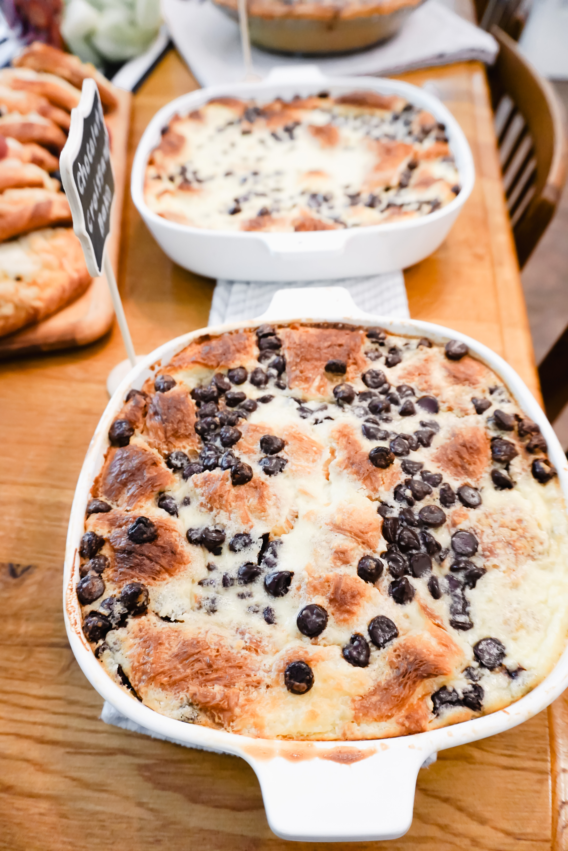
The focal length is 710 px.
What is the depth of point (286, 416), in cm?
41.1
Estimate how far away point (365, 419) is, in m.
0.408
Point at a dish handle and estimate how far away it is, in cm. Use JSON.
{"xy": [339, 790], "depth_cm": 30.0}
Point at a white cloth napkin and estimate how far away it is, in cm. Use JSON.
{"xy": [261, 297], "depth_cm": 52.2}
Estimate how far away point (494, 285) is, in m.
0.549
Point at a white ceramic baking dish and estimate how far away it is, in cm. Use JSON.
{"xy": [304, 244], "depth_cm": 48.5}
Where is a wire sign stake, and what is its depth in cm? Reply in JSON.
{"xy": [93, 193], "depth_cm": 39.1}
